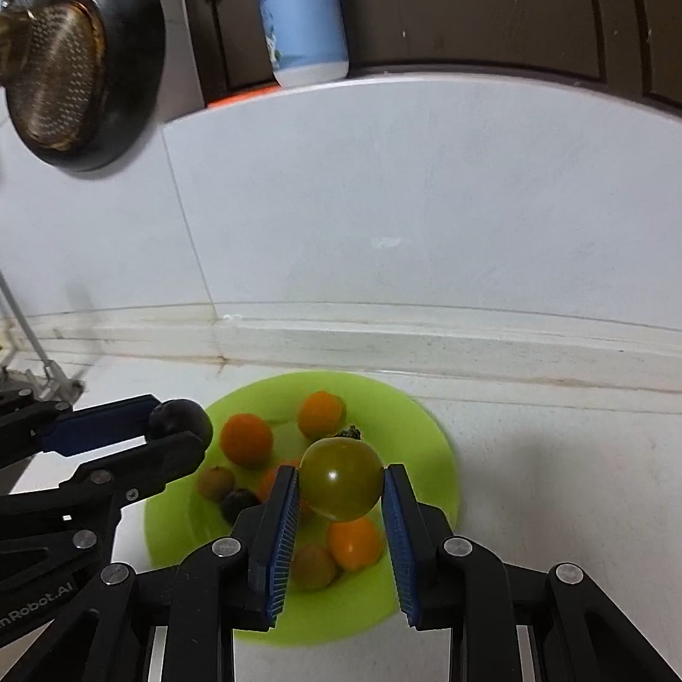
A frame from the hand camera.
Operator: Let's figure out how wide the green tomato at column 340, row 476 is. Report lengths in centimetres.
Robot: 2.4 centimeters
Operator: Between the green plate and the dark round fruit at column 180, row 416, which is nearer the lens?
Robot: the dark round fruit
